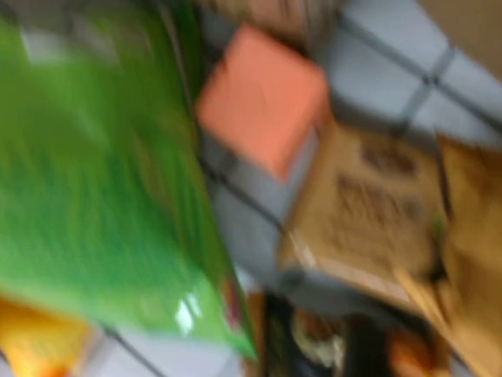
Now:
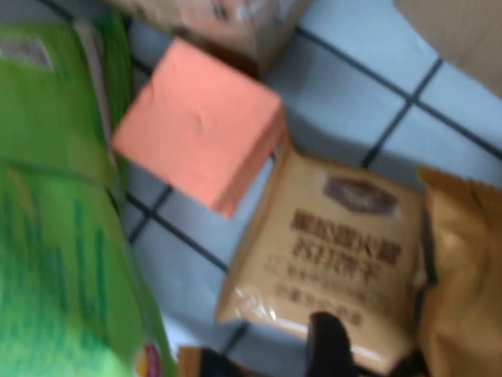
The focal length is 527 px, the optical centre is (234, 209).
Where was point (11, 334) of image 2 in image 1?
[142, 250]
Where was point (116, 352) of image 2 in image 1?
[207, 275]
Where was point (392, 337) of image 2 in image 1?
[413, 273]
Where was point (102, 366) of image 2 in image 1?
[199, 283]
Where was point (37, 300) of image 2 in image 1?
[158, 230]
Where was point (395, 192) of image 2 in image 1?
[417, 158]
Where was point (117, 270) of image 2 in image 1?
[207, 215]
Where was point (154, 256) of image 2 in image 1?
[223, 214]
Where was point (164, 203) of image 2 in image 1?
[230, 172]
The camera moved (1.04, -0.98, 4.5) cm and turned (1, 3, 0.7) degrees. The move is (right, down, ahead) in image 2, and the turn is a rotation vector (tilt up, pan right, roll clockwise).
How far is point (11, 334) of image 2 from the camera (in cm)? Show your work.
In image 1: (142, 250)
Lens distortion: small
With the camera's turn undone = (142, 250) rotated by (-1, -3, -0.7) degrees = (114, 261)
Shift in x = 114 - 11 = 103 px
Pixels from centre = 114 - 234 = -120 px
Depth = (focal length * move right - pixels from centre * move ahead) / shift = (527 * 1.04 - (-120) * 4.5) / 103 = (548.08 - (-540)) / 103 = 1088.08 / 103 = 10.6 cm
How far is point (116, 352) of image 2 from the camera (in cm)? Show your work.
In image 1: (207, 275)
Lens distortion: small
With the camera's turn undone = (207, 275) rotated by (-1, -3, -0.7) degrees = (180, 285)
Shift in y = 285 - 352 = -67 px
Pixels from centre = 285 - 209 = 76 px
Depth = (focal length * move down - pixels from centre * move ahead) / shift = (527 * (-0.98) - 76 * 4.5) / (-67) = (-516.46 - 342) / (-67) = -858.46 / (-67) = 12.8 cm
